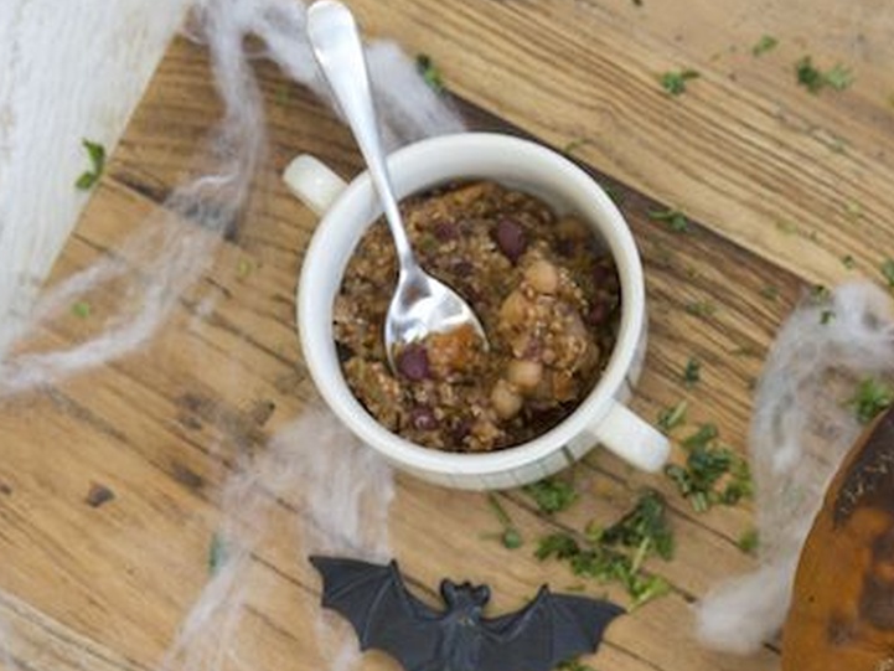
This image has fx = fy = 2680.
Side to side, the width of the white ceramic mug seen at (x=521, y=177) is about 110mm.
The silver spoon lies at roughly 847mm from the camera.
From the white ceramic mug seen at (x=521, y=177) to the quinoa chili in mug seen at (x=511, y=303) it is 49mm.
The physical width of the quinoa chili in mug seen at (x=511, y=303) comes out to 93mm.
